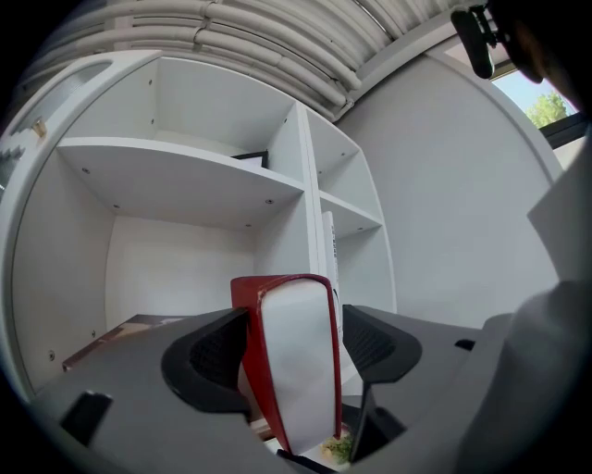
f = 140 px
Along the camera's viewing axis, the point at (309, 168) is 234 mm out.
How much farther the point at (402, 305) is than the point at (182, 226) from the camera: 246 mm.
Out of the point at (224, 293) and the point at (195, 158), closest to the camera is the point at (195, 158).
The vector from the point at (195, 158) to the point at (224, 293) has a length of 294 mm.
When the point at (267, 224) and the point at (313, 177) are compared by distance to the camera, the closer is the point at (313, 177).
